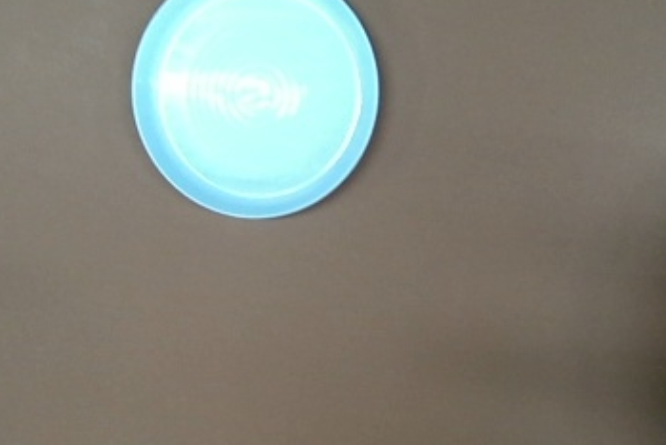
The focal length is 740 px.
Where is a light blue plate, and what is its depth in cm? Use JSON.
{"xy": [254, 69], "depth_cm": 55.7}
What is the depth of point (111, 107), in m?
0.578
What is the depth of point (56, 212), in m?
0.598
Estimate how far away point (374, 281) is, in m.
0.584
